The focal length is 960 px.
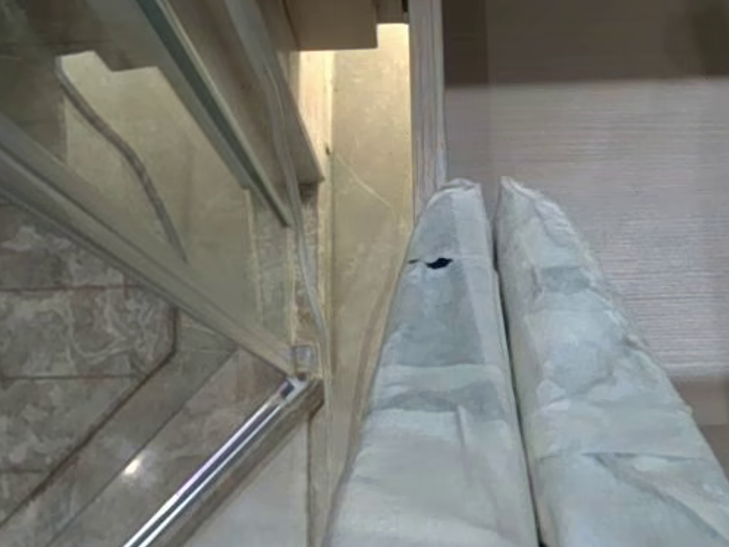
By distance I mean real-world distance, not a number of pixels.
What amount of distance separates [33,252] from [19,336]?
2.95 inches

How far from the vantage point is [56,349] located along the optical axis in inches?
32.76

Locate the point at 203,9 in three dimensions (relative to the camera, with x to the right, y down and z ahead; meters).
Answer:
(-0.082, -0.134, 0.484)

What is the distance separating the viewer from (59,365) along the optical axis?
828 mm

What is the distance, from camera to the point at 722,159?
1.929 feet

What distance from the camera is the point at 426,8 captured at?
49.5 cm

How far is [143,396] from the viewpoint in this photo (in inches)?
32.26

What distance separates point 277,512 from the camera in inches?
31.79

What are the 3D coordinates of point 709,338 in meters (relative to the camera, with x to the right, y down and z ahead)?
(0.208, 0.039, 0.566)

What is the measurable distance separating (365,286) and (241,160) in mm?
269

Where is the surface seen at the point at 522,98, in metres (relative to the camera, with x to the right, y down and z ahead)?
(0.101, -0.112, 0.604)

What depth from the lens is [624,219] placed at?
1.918ft

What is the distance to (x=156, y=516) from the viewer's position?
0.782 m

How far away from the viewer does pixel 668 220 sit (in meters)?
0.582

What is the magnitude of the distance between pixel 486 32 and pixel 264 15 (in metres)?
0.157
